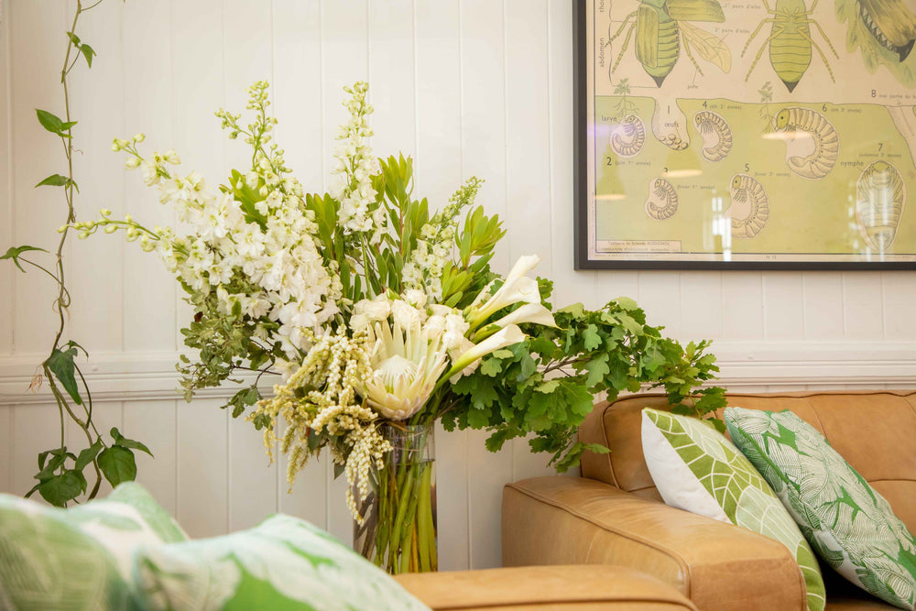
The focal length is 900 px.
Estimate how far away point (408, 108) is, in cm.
174.5
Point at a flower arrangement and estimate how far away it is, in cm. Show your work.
Position in the image: (384, 320)
Opposite edges: (104, 210), (709, 411)
Apparent size = √((709 - 104)² + (411 - 210)²) = 638 px
True size ≈ 92.5 cm
Depth = focal length × true size / apparent size = 900 × 92.5 / 638 = 130.5 cm
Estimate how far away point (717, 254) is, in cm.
182.8
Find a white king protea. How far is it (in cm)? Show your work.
Position in the image: (403, 367)
Opposite edges: (392, 420), (415, 310)
Apparent size = √((415 - 392)² + (420 - 310)²) = 112 px
True size ≈ 15.6 cm
Depth = focal length × true size / apparent size = 900 × 15.6 / 112 = 125.4 cm
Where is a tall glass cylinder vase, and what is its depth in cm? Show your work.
Position in the image: (402, 505)
Opposite edges: (393, 572), (411, 426)
Apparent size = √((411 - 393)² + (572 - 426)²) = 147 px
True size ≈ 21.4 cm
Depth = focal length × true size / apparent size = 900 × 21.4 / 147 = 131.0 cm
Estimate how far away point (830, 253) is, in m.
1.870
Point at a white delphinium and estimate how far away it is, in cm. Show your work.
Position in the image: (356, 170)
Opposite edges: (353, 86), (371, 242)
Apparent size = √((371 - 353)² + (242 - 86)²) = 157 px
True size ≈ 23.3 cm
Depth = focal length × true size / apparent size = 900 × 23.3 / 157 = 133.6 cm
